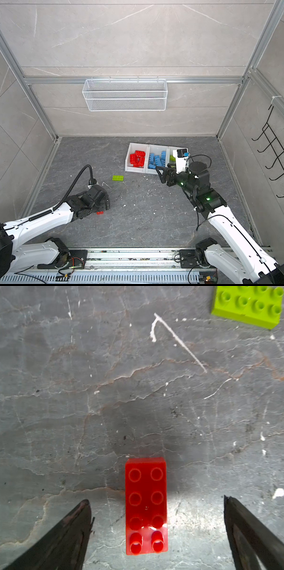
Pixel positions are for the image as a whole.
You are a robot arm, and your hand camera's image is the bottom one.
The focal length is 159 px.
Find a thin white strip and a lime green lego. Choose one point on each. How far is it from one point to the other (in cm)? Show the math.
Thin white strip: pixel (178, 340), depth ≈ 14.9 cm
Lime green lego: pixel (248, 304), depth ≈ 14.6 cm
Gap across the image ≈ 7.1 cm
Depth gap = 14.9 - 14.6 = 0.3 cm
Distance = √(gap across the image² + depth gap²) = √(7.1² + 0.3²) = 7.1 cm
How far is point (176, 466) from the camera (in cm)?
14.3
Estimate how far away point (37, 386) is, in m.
0.14
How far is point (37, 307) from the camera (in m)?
0.14
